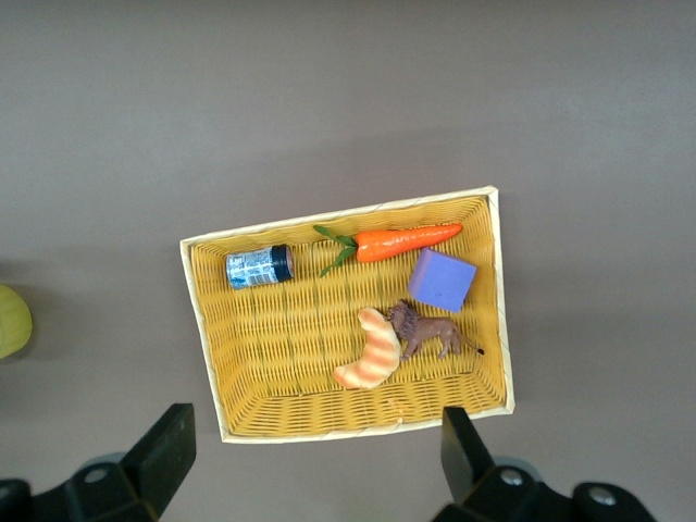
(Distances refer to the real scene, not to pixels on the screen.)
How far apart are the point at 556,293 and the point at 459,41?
13.98 inches

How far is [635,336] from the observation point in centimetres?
57.9

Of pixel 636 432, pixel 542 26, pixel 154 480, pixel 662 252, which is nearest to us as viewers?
pixel 154 480

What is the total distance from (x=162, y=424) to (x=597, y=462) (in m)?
0.681

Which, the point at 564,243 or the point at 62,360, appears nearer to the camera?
the point at 564,243

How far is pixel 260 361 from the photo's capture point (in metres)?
0.603

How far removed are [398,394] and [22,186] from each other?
595mm

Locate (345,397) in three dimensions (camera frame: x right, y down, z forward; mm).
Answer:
(-8, 191, 595)

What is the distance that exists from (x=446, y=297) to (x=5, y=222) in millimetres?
613

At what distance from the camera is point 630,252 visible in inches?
22.15

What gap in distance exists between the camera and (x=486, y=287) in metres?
0.533

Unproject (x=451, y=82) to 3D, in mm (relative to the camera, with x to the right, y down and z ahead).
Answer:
(130, -232, 537)

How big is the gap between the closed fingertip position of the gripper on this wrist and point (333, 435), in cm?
41.9

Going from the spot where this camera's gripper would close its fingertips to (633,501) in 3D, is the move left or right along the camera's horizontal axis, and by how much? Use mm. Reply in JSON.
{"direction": "right", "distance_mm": 75}

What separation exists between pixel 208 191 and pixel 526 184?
426 mm

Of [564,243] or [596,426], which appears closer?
[564,243]

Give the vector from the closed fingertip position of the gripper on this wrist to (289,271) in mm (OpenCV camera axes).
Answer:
(-66, -49, 372)

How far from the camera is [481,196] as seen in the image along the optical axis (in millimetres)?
502

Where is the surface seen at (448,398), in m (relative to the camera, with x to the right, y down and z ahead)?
(0.132, 0.183, 0.565)

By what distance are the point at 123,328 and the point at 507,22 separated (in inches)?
26.13

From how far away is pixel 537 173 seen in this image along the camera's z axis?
551 mm

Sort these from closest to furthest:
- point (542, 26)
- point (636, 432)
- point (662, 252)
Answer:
point (542, 26) < point (662, 252) < point (636, 432)

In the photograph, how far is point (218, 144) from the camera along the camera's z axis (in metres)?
0.559

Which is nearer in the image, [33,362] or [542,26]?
[542,26]

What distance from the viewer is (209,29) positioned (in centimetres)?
53.6

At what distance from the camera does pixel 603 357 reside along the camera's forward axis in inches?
23.03

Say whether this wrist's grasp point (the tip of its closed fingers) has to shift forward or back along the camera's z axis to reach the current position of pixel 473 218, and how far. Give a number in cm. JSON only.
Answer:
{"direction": "forward", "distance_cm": 36.9}
